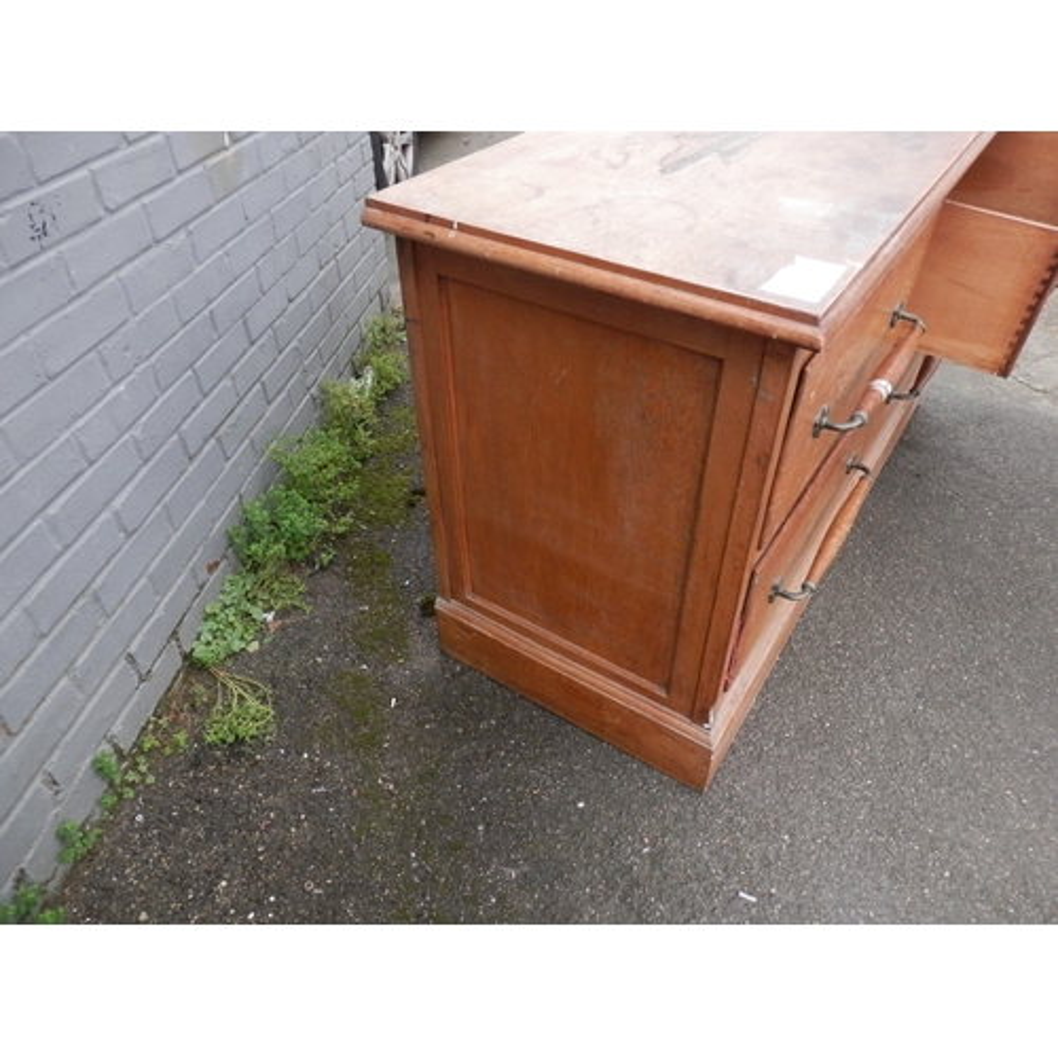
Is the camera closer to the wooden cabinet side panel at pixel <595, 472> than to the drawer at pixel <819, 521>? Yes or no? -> yes
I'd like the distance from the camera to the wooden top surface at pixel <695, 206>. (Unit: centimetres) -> 119 centimeters
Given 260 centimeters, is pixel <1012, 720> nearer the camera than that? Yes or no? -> yes
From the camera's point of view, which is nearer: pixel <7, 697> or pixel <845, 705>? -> pixel <7, 697>
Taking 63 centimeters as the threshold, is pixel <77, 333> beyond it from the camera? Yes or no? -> yes
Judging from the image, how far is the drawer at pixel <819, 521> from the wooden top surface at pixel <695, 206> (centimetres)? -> 59 centimeters
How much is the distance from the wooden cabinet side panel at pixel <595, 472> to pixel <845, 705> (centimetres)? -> 63 centimeters
